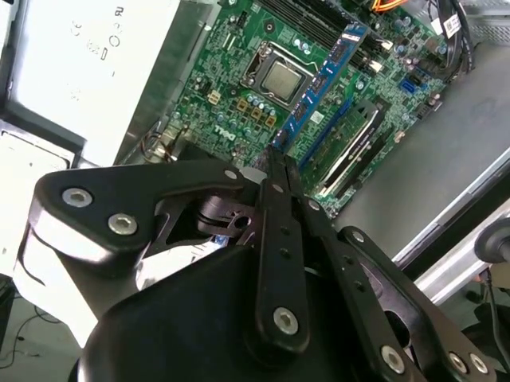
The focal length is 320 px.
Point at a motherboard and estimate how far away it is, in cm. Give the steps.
Position in the image: (266, 49)
Edges: (209, 34), (405, 132)
Apparent span = √((405 − 209)² + (132 − 34)²) = 219 px
True span ≈ 24.3 cm
Depth = focal length × true span ÷ apparent span = 320 × 24.3 ÷ 219 = 35.5 cm
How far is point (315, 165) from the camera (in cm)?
34.4
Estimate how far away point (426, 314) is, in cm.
9.4
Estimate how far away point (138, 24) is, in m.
0.188
